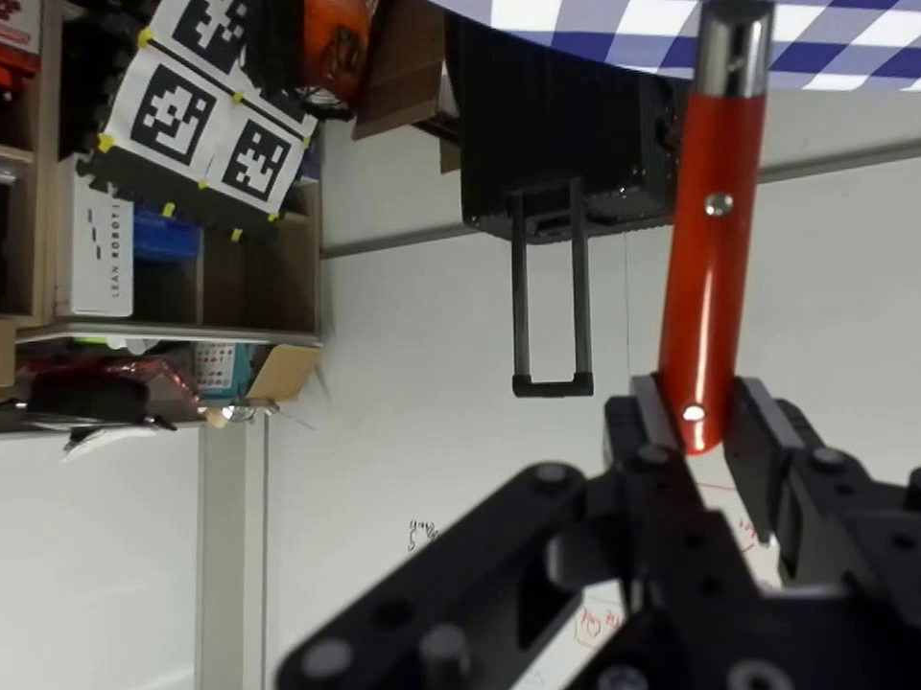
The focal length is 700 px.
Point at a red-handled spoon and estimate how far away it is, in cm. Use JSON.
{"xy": [717, 241], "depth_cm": 14.6}
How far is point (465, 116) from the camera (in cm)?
130.7
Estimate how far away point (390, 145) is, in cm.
186.3
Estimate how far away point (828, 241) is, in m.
1.277
